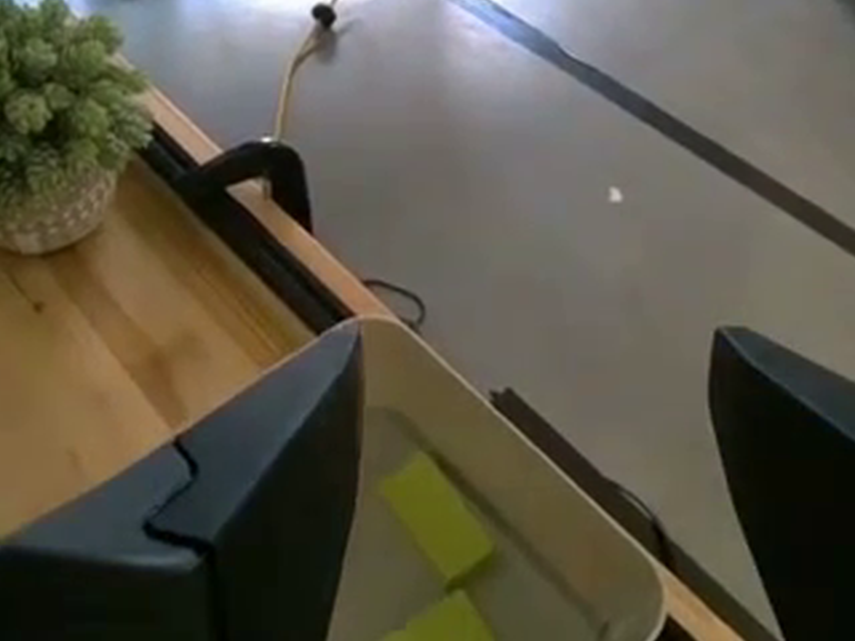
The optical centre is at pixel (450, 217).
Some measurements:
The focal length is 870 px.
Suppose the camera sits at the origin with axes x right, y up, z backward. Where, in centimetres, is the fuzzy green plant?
-24.4, 5.2, -46.1

